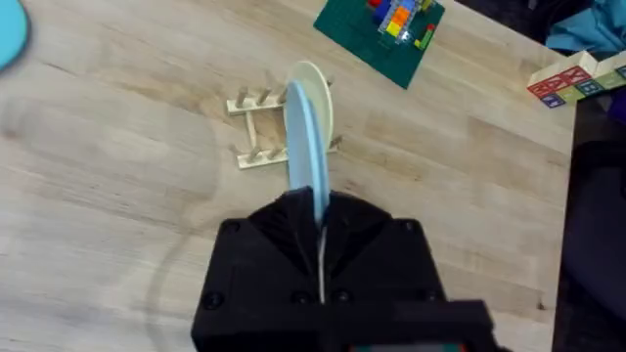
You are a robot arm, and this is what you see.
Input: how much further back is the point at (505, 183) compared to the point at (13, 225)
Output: around 195 mm
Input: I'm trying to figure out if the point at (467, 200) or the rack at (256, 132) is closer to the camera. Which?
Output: the rack at (256, 132)
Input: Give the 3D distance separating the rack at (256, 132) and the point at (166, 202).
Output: around 133 mm
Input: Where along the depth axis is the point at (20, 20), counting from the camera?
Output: around 378 mm
